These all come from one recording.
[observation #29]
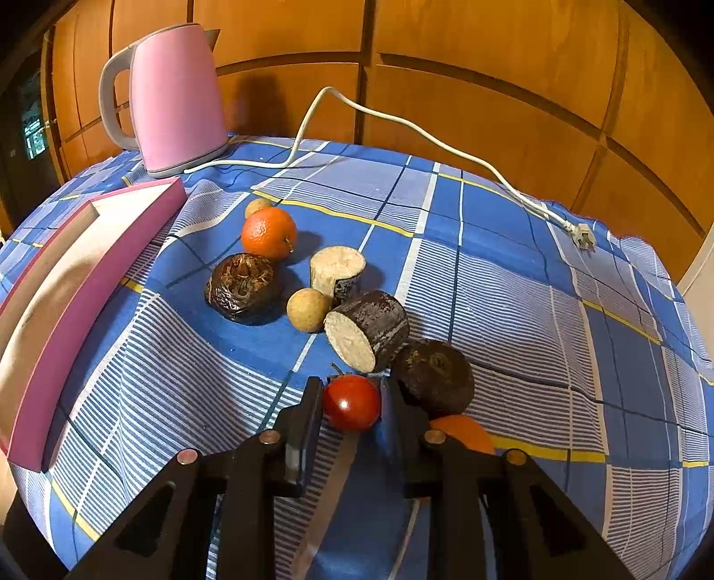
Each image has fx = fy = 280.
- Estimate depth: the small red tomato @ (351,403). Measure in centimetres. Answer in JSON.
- {"estimate_cm": 10.9}
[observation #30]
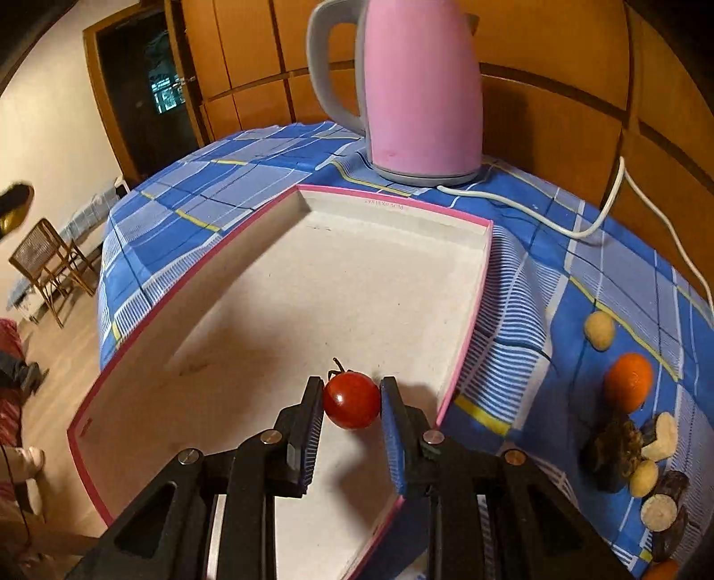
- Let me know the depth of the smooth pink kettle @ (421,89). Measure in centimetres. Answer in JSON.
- {"estimate_cm": 19.5}
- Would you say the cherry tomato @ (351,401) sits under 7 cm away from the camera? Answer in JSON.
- {"estimate": false}
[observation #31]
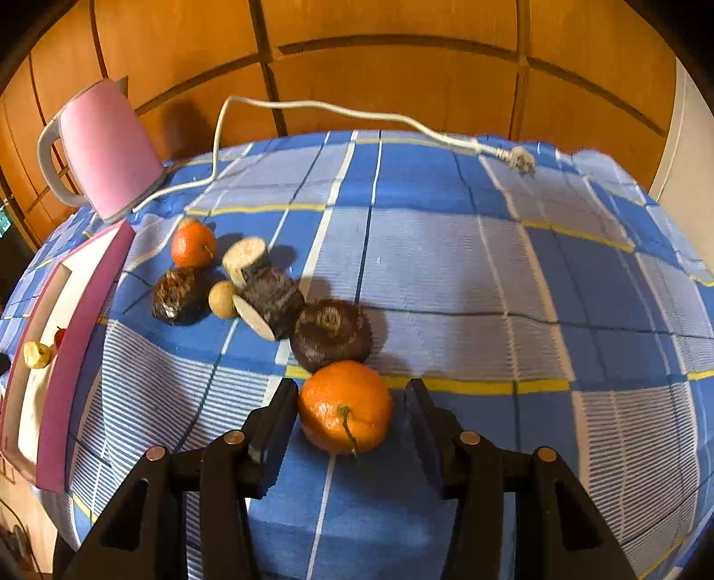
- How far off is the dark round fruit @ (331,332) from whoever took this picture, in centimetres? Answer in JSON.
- {"estimate_cm": 13.4}
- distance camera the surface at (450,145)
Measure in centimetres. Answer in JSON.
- {"estimate_cm": 29.6}
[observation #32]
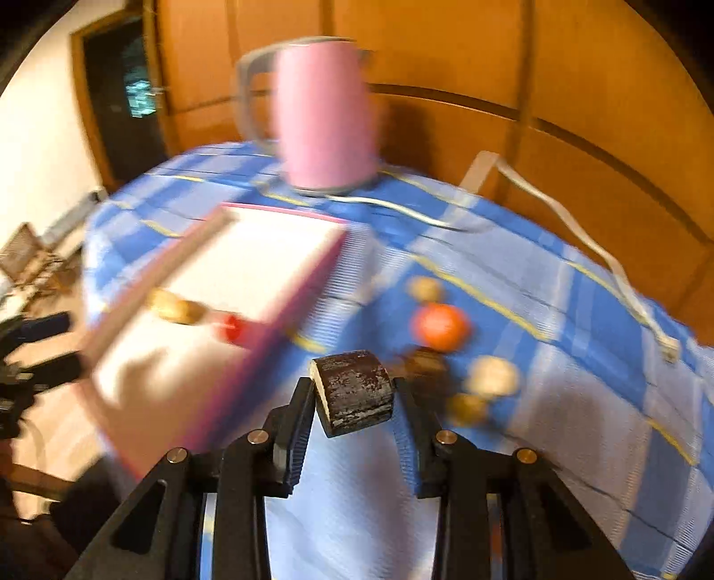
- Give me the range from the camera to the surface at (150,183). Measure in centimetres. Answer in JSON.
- {"estimate_cm": 57.5}
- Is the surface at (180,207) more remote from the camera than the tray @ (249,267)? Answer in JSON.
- {"estimate": true}
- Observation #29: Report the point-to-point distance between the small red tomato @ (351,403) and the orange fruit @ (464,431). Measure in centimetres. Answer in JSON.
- {"estimate_cm": 4.8}
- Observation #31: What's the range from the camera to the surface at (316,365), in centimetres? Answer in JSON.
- {"estimate_cm": 12.8}
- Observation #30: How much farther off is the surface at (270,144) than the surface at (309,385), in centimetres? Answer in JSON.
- {"estimate_cm": 38.9}
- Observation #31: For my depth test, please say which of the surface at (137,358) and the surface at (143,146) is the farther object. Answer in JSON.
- {"estimate": "surface at (143,146)"}
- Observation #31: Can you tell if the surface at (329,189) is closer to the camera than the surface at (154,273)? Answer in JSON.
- {"estimate": false}
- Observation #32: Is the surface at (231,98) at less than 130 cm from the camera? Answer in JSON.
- {"estimate": true}
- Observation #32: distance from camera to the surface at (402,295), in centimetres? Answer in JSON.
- {"estimate_cm": 25.2}
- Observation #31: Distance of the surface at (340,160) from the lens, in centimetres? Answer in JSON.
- {"estimate_cm": 28.7}
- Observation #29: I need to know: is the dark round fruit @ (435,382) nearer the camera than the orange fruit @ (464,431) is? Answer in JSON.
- {"estimate": false}
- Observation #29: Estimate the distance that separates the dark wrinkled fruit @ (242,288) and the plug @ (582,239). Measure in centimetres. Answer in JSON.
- {"estimate_cm": 38.5}
